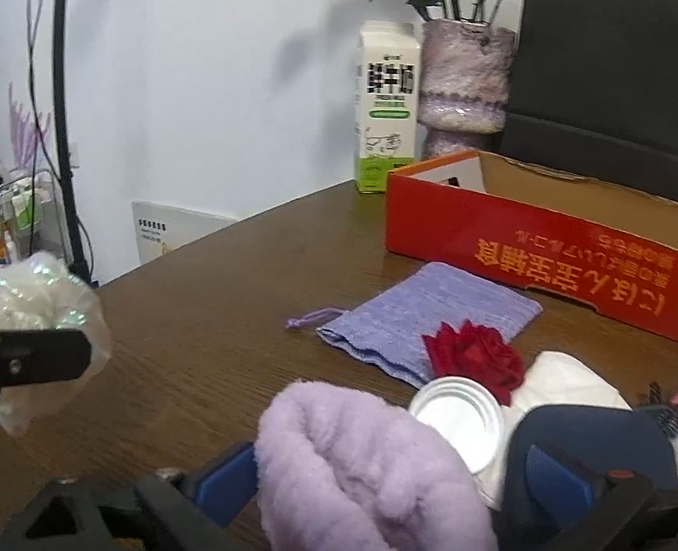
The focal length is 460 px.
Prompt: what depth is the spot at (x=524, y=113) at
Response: 518 millimeters.

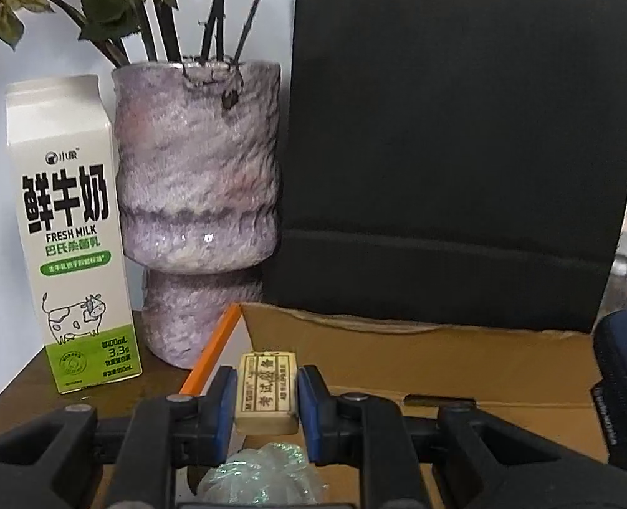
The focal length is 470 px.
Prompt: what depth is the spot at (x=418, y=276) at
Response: 327 millimeters.

